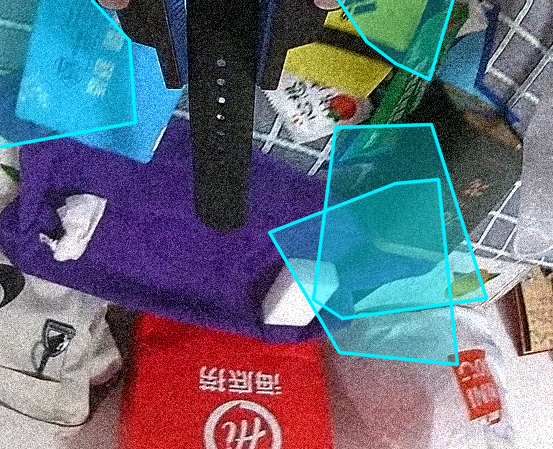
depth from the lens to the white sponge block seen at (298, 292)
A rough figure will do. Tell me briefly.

Roughly 0.39 m.

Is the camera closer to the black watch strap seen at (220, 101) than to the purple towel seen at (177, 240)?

Yes.

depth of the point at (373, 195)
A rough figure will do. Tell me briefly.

The point at (373, 195) sits about 0.31 m away.

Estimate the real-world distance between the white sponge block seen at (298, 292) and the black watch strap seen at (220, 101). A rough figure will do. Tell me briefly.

About 0.29 m.

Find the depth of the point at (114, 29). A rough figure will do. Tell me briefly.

Looks like 0.16 m.

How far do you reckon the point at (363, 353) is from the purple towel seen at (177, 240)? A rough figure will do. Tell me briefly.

They're about 0.28 m apart.

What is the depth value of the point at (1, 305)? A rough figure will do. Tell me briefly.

0.32 m, roughly.

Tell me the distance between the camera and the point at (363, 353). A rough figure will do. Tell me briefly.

0.49 m, roughly.

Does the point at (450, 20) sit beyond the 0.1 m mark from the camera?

Yes.

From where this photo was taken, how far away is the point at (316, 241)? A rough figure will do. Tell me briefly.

Somewhere near 0.38 m.

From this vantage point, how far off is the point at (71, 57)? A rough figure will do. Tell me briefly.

The point at (71, 57) sits about 0.17 m away.

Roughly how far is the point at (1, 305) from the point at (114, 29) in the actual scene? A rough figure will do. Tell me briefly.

About 0.30 m apart.

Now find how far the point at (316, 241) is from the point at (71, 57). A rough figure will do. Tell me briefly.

Roughly 0.27 m.

